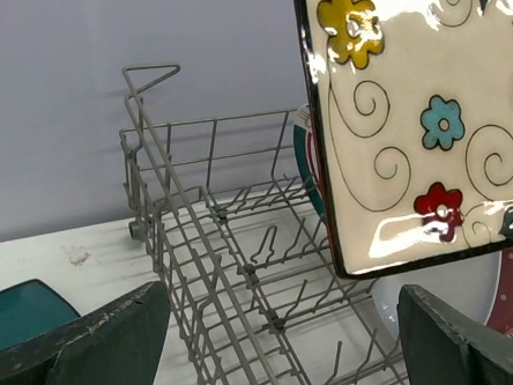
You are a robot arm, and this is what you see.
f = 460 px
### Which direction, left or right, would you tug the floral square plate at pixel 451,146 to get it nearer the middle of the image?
left

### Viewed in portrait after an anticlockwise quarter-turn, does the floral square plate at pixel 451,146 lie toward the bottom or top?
top

